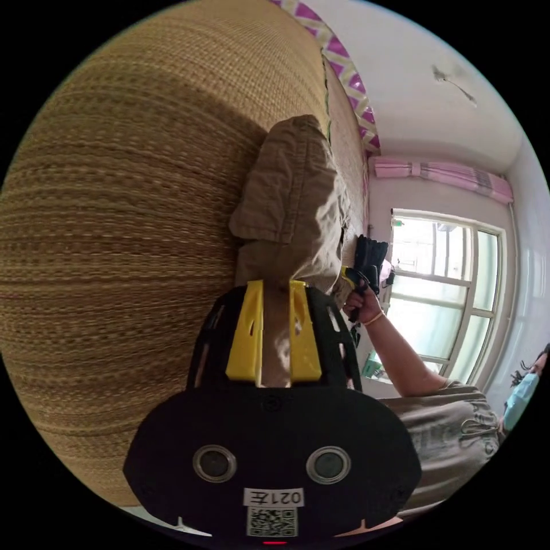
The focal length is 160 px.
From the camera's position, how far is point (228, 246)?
135 mm

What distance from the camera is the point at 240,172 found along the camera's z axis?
4.89 inches

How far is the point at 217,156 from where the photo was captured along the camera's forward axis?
4.03 inches

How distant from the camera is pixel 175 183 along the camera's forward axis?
85 millimetres

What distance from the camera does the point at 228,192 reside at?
0.121 m

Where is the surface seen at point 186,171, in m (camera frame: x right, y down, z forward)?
(-0.064, -0.077, 0.088)

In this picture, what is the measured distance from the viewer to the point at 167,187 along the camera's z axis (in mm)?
82

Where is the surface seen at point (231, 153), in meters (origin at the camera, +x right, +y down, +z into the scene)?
(-0.039, -0.109, 0.111)

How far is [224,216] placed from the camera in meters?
0.126

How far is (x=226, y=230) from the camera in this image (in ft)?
0.427

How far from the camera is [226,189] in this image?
0.119m
